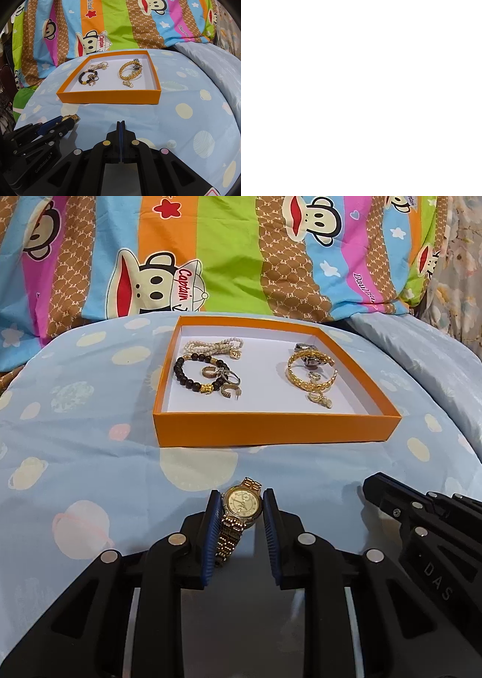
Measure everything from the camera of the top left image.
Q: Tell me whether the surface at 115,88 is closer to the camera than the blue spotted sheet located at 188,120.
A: no
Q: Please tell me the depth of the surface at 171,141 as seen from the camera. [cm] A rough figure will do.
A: about 11 centimeters
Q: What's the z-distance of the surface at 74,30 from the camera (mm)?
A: about 369 millimeters
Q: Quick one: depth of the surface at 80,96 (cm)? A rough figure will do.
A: about 17 centimeters
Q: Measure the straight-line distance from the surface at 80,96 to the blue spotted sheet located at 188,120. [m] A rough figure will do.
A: about 0.20 meters
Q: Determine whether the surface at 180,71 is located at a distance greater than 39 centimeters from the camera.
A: no
